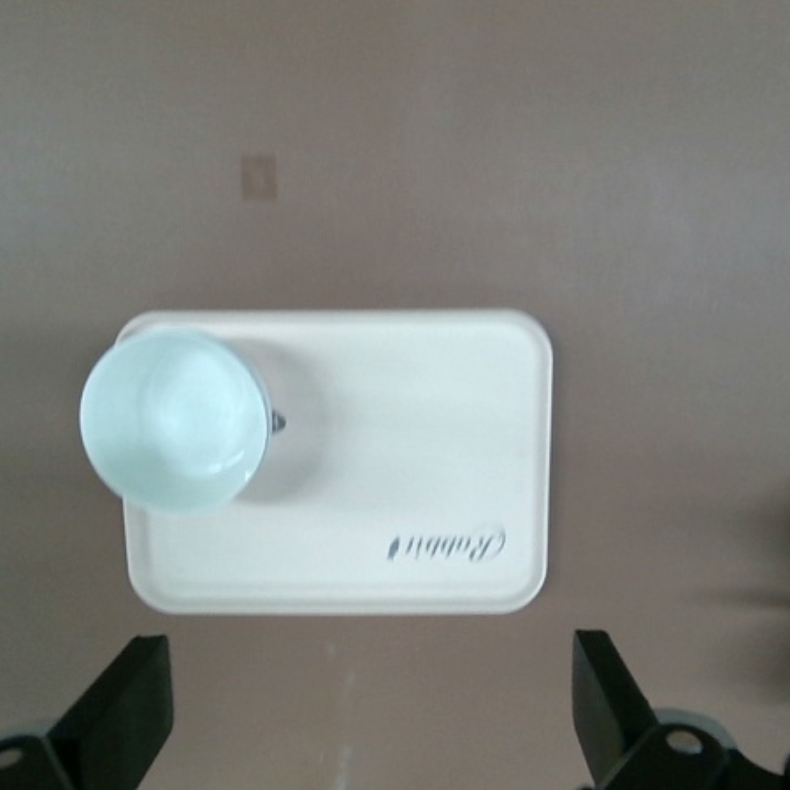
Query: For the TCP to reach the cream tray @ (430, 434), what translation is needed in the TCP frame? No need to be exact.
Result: 2 cm right, 0 cm up, 32 cm forward
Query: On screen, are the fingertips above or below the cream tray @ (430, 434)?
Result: below
